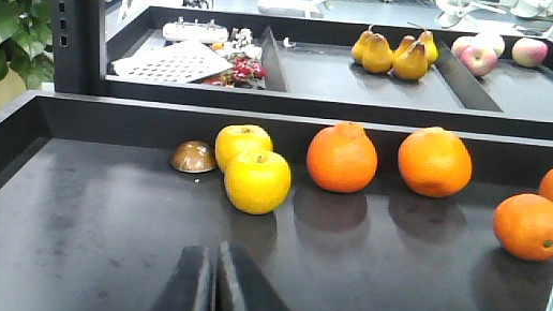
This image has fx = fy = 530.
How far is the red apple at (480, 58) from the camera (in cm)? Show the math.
Physical span ≈ 8.6 cm
Opposite edges: (469, 46), (490, 70)
Apparent span = √((490 - 469)² + (70 - 46)²) = 32 px
Depth = focal length × physical span / apparent span = 530 × 8.6 / 32 = 142.4 cm
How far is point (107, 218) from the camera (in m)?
0.64
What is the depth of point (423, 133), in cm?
74.6
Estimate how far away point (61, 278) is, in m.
0.53
